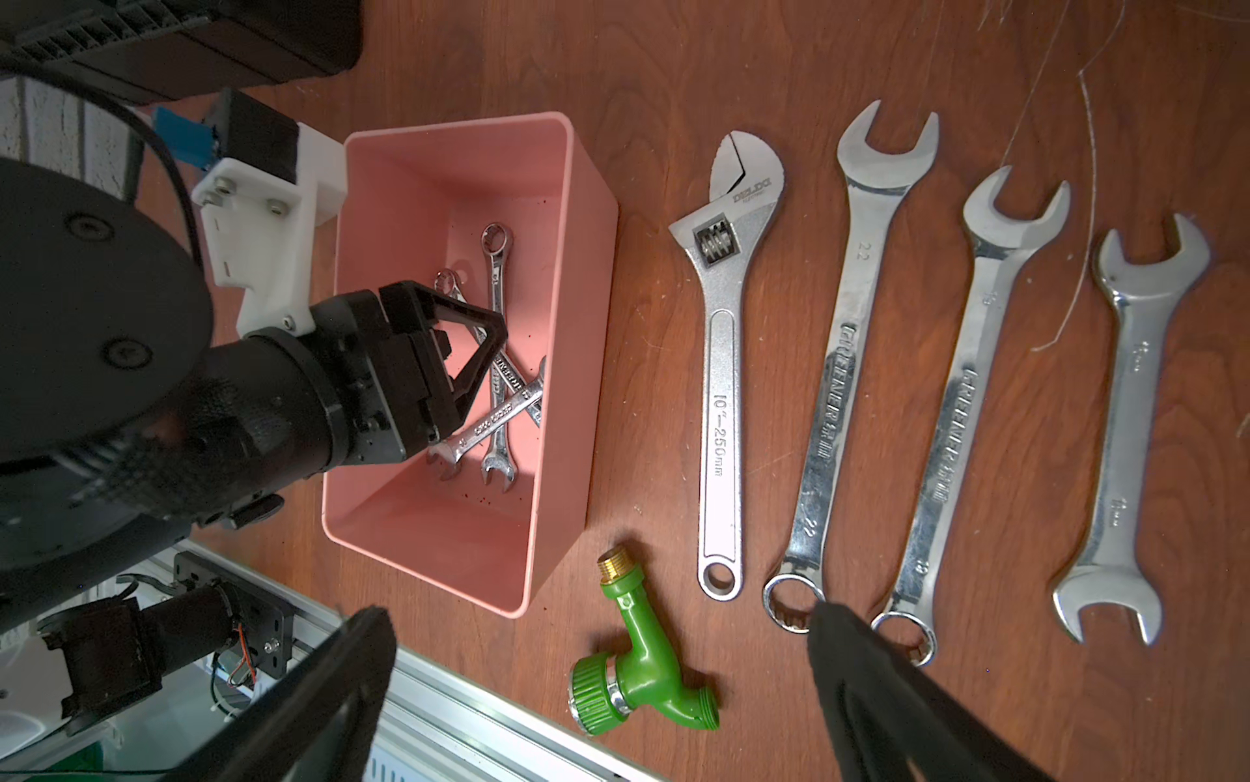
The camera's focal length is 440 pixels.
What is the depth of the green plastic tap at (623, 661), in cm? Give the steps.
True size ≈ 6.7 cm
Opposite edges: (569, 693), (667, 637)
Apparent size = √((667 - 569)² + (693 - 637)²) = 113 px
Depth = focal length · true size / apparent size = 440 · 6.7 / 113 = 26.1 cm
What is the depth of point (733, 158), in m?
0.24
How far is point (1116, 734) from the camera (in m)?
0.19
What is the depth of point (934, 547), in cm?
21.0
